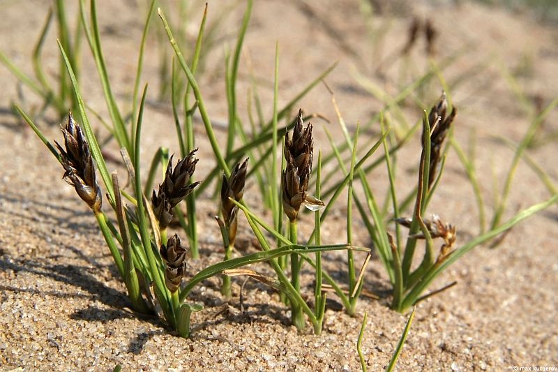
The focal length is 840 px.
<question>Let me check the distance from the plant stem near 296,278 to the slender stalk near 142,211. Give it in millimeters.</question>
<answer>31 millimeters.</answer>
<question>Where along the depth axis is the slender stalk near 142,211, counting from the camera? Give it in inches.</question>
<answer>5.9 inches.</answer>
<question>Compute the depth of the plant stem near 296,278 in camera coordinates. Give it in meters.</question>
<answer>0.156 meters.</answer>
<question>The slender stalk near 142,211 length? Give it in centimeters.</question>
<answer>4.1 centimeters.</answer>
